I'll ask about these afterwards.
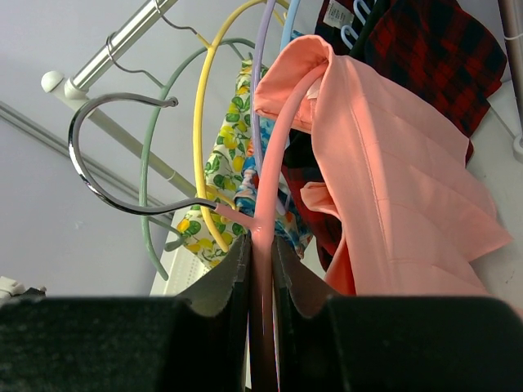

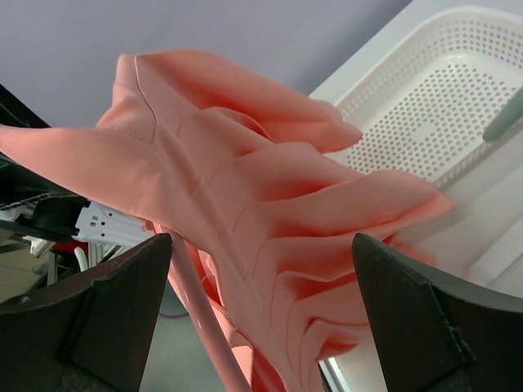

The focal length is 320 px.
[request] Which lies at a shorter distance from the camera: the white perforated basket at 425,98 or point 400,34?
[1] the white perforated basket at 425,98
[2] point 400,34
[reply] 1
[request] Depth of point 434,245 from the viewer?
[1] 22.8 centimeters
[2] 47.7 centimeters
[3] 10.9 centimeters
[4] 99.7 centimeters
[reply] 2
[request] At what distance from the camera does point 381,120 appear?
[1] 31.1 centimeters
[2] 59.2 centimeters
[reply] 2
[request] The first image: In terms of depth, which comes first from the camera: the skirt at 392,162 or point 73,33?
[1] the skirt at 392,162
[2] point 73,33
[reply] 1
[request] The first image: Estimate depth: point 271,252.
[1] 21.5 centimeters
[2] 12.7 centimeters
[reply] 2
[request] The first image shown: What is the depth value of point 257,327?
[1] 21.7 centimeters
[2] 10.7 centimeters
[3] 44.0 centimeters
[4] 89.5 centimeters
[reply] 2
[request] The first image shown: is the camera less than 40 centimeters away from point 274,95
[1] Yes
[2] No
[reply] 1
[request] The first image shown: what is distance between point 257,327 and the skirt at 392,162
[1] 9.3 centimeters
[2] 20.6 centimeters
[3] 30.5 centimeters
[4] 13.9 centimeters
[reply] 4
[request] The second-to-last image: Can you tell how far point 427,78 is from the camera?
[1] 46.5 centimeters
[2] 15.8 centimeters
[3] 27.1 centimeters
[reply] 1
